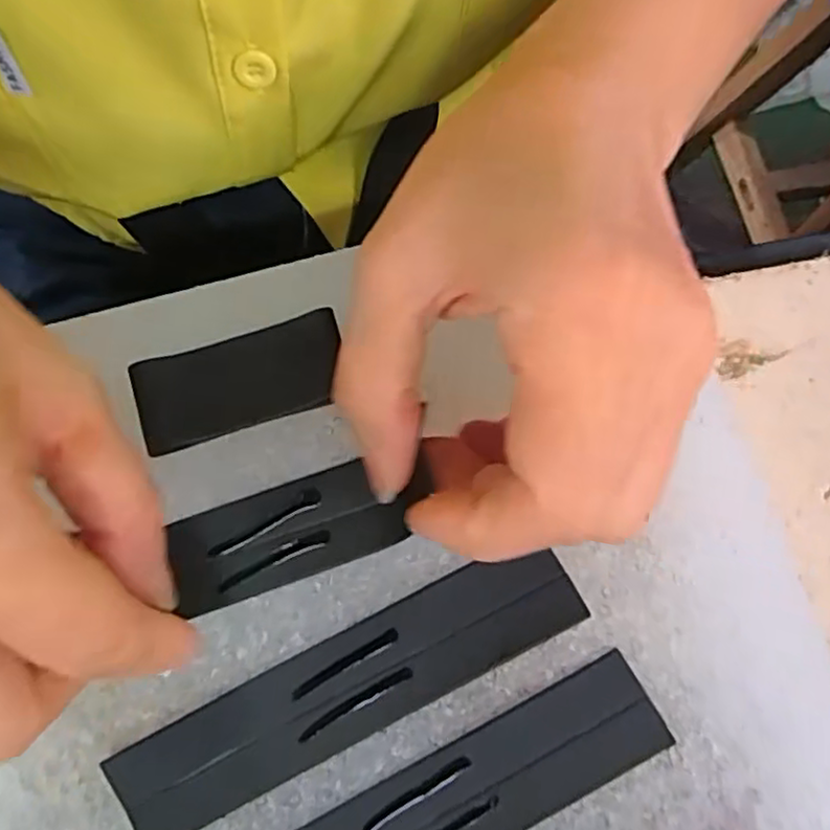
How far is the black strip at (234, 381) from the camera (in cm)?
19.7
